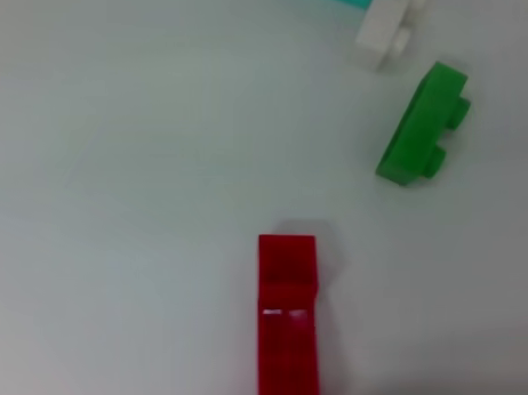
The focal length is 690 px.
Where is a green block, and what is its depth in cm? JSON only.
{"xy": [424, 123], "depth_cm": 19.0}
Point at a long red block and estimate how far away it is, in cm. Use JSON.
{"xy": [287, 330], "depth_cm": 18.2}
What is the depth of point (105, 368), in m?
0.192
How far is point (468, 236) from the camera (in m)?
0.195
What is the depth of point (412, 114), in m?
0.191
